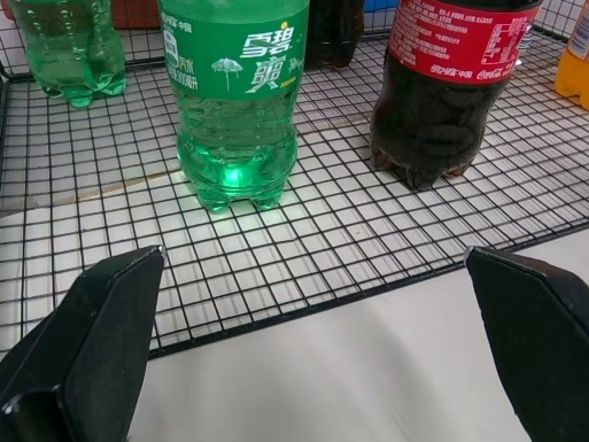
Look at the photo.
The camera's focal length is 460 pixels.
Determine whether the spot at 157,226 or the spot at 367,76 is closer to the camera. Tell me briefly.
Pretty sure it's the spot at 157,226.
Need to know if the spot at 88,305 is further from the camera than the spot at 487,294.
no
how far away is the spot at 366,95 from the camera in this shot
Tell me briefly.
13.7 inches or so.
What's the camera depth reading for the spot at 539,212? Tell me briefly.
10.0 inches, roughly.
